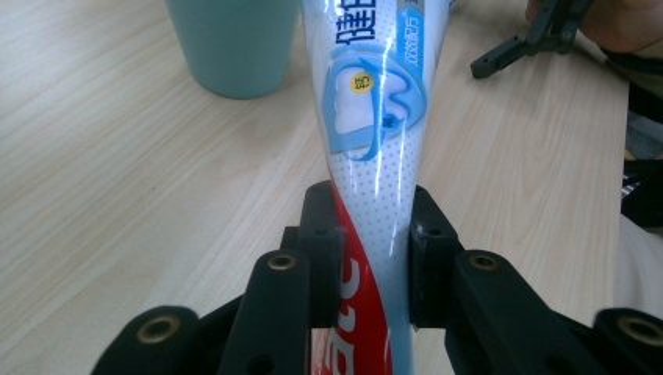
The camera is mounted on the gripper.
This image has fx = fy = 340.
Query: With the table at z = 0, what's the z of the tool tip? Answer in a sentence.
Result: To bring its tips level with the table, the hand must descend 9 cm.
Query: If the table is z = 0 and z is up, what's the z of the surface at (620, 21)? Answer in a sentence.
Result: The surface at (620, 21) is 6 cm above the table.
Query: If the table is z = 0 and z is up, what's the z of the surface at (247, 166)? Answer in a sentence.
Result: Relative to the table, the height of the surface at (247, 166) is 0 cm.
